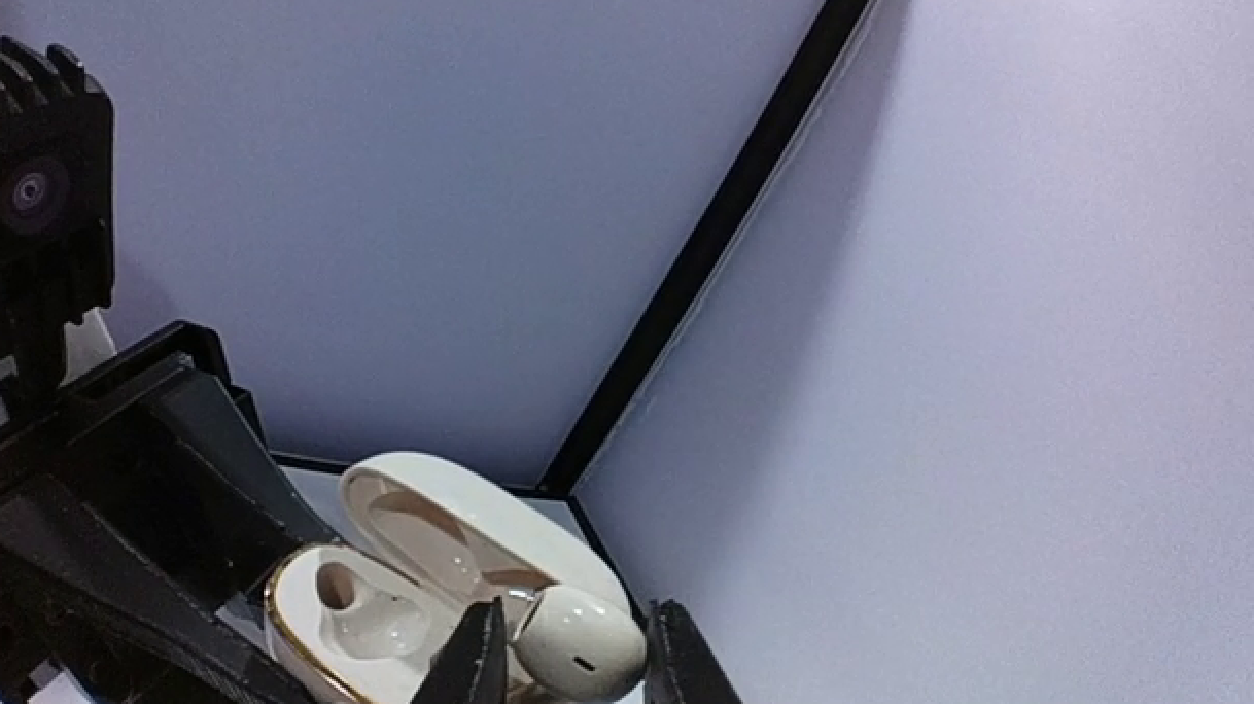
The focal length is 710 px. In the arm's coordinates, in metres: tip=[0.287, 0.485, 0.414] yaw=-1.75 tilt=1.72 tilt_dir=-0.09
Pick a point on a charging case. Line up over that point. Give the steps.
Charging case: pixel (359, 618)
Going straight down, the gripper lands at: (579, 632)
Error right in the picture ≈ -0.028 m
Error up in the picture ≈ 0.004 m
Picture right, in the arm's axes = (cos(yaw), sin(yaw)) = (cos(-1.75), sin(-1.75)) = (-0.178, -0.984)
Picture up, in the arm's axes = (-sin(yaw), cos(yaw)) = (0.984, -0.178)
Move = error right · picture right + error up · picture up = -0.028 · (-0.178, -0.984) + 0.004 · (0.984, -0.178) = (0.009, 0.027) m
Goal = tip + move = (0.287, 0.485) + (0.009, 0.027) = (0.296, 0.512) m
Length of the move = √(0.009² + 0.027²) = 0.028 m
Lined up before moving (within 0.02 m)? 0.028 ≥ 0.02, so no
